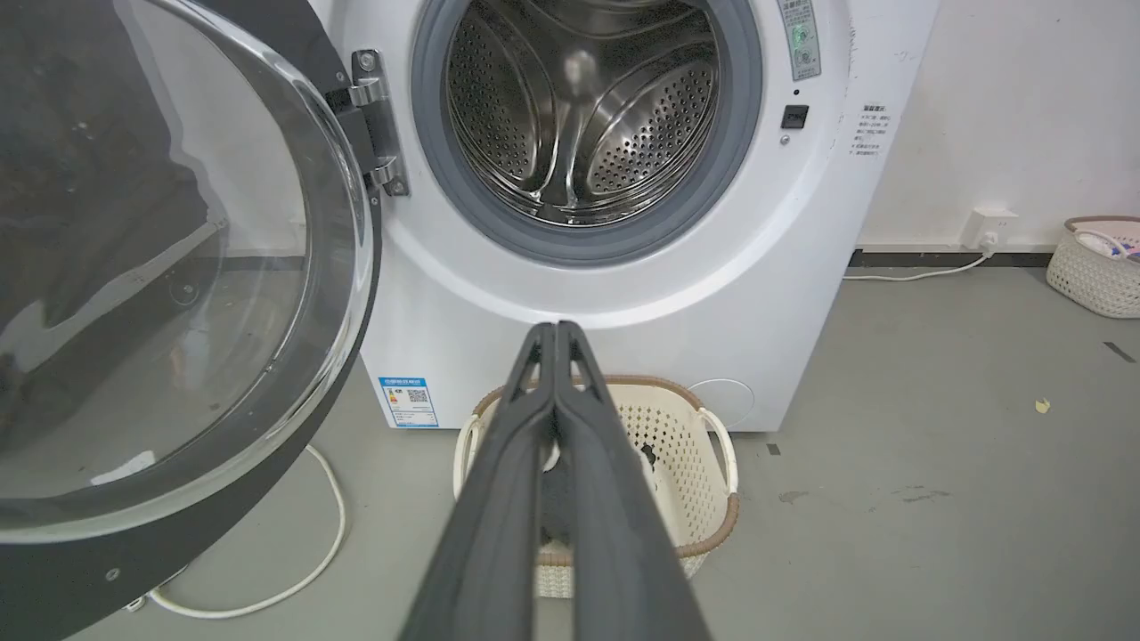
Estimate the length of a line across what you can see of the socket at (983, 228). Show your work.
Real size ~ 12.1 cm
Edge pixels: (964, 228), (1015, 230)
Size in the image = sqrt((1015 - 964)**2 + (230 - 228)**2) = 51 px
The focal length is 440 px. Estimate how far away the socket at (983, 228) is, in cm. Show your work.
Distance = focal length * real size / size in the image = 440 * 12.1 / 51 = 104.4 cm
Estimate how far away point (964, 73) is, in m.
0.83
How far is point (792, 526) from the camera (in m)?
0.58
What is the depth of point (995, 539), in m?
0.55
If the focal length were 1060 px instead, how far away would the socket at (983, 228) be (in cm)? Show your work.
Distance = focal length * real size / size in the image = 1060 * 12.1 / 51 = 251.5 cm
